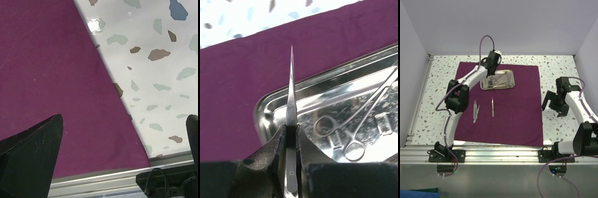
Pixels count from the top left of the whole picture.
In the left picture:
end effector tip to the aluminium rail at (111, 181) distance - 254 mm
